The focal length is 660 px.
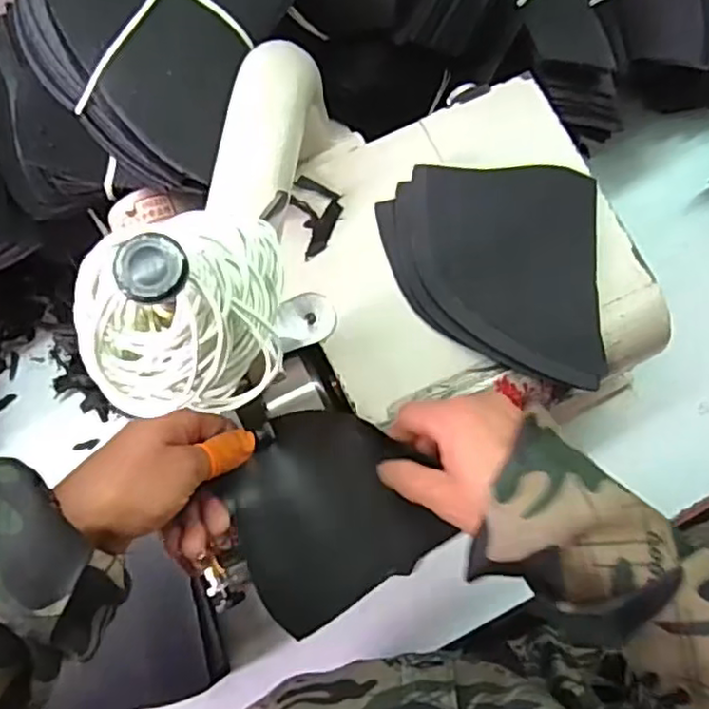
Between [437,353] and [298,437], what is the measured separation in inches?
4.13

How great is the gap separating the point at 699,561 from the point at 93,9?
412mm

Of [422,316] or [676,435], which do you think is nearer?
[422,316]

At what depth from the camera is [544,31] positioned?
478mm

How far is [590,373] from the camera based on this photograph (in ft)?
1.38

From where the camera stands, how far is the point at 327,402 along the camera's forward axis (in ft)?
1.39

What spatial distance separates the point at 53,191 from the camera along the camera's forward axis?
44.6 cm

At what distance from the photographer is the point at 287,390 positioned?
0.42 m

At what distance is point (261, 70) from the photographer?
35.4 cm

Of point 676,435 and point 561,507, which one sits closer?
point 561,507

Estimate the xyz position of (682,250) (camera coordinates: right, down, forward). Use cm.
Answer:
(29.4, -9.3, 58.6)

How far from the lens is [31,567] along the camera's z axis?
0.28m

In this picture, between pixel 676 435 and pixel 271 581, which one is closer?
pixel 271 581

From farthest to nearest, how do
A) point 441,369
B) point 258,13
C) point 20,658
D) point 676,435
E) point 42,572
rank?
point 676,435 > point 441,369 > point 258,13 > point 20,658 > point 42,572

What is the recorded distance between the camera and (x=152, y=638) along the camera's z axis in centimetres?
49.3

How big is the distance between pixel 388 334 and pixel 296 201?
0.357 feet

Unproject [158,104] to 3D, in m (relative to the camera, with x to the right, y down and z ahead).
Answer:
(-0.106, -0.135, 0.355)

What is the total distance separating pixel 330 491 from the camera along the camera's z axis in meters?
0.40

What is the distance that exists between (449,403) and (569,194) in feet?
0.61

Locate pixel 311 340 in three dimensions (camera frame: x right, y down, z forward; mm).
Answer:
(-28, -9, 432)

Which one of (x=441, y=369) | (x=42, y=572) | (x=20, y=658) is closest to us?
(x=42, y=572)

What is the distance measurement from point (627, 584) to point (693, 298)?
1.177 feet

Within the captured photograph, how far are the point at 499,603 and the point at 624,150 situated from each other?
16.80 inches
